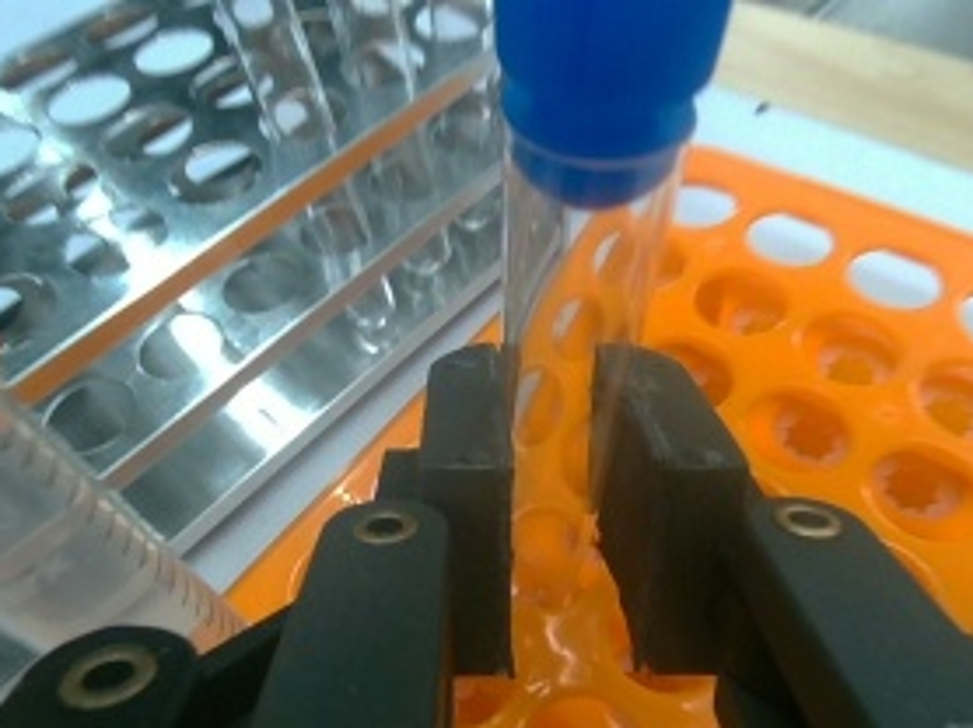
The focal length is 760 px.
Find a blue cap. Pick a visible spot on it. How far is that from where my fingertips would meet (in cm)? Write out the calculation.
Where the fingertips would meet: pixel (555, 463), depth ~ 11.2 cm
Blue cap: pixel (607, 61), depth ~ 5.1 cm
Forward = object depth - fingertip depth = 5.1 - 11.2 = -6.1 cm
Right of the fingertips ~ -0.1 cm
Down from the fingertips ~ -3.0 cm
Total distance = sqrt(forward**2 + right**2 + down**2) = sqrt((-6.1)**2 + (-0.1)**2 + (-3.0)**2) = 6.8 cm
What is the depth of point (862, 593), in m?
0.063
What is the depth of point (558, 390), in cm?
7.9
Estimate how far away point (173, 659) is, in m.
0.060
